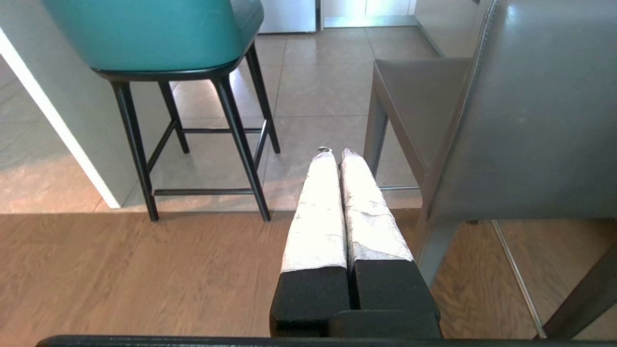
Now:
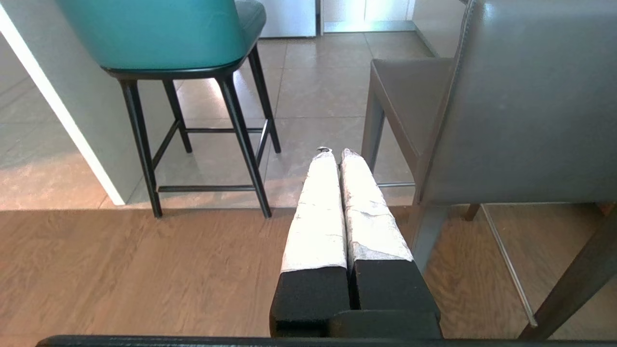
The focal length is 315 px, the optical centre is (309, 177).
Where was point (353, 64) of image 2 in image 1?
[354, 60]
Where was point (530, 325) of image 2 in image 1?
[539, 336]
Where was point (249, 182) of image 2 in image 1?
[248, 185]
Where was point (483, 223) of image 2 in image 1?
[488, 227]
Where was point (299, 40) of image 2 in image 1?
[299, 35]
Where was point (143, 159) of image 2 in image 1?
[138, 162]
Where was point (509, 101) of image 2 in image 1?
[531, 114]
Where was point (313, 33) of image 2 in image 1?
[313, 29]
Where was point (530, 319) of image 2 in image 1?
[539, 329]
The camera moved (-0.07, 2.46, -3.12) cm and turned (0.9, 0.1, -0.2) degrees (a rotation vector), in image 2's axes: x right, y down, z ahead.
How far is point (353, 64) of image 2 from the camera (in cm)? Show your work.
Match in image 1: (354, 60)
Lens distortion: small
Corrected for the turn = (354, 60) rotated by (-0.9, -0.1, 0.2) degrees = (354, 66)
Parallax in y = 66 - 64 = 2 px, too small to triangulate
Depth ≈ 207.6 cm
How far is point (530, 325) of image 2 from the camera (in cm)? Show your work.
Match in image 1: (539, 336)
Lens distortion: small
Corrected for the turn = (539, 336) rotated by (-0.9, -0.1, 0.2) degrees = (539, 343)
Parallax in y = 343 - 325 = 18 px
Pixels from centre = 343 - 177 = 166 px
Depth = (focal length × move down - pixels from centre × move ahead) / parallax = (315 × 2.46 - 166 × (-3.12)) / 18 = (774.9 - (-517.92)) / 18 = 1292.82 / 18 = 71.8 cm
